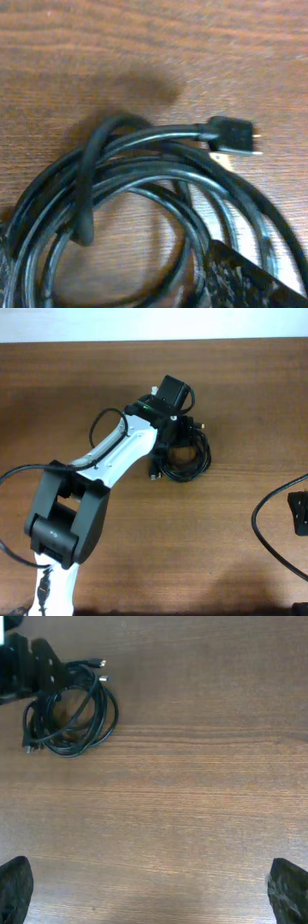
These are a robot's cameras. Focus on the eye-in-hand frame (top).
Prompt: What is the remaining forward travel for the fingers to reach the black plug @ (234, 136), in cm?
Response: 3.9 centimetres

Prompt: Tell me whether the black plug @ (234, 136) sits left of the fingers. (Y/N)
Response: N

